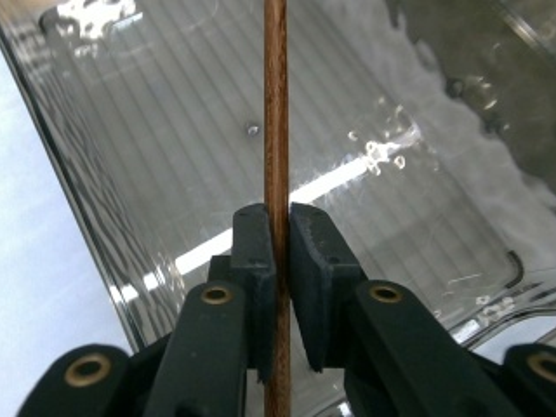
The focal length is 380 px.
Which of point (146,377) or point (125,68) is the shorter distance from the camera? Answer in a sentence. It's point (146,377).
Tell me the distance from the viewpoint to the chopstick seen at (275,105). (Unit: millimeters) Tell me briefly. Looks like 91 millimetres.
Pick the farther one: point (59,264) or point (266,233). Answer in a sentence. The farther one is point (59,264).
